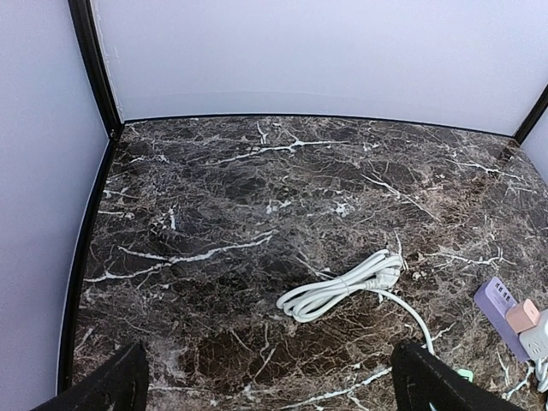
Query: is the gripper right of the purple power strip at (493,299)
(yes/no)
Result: No.
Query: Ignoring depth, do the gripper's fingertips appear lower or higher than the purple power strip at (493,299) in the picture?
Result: Lower.
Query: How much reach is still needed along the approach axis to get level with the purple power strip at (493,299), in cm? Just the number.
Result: 19.7
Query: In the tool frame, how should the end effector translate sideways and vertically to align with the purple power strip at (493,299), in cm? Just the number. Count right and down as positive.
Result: [34.8, 18.5]
